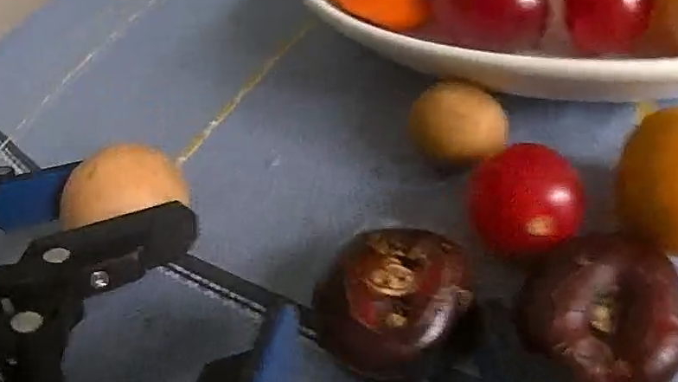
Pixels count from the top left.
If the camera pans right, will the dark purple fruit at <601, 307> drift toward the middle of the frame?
Yes
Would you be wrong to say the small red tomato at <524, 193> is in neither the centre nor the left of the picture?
No
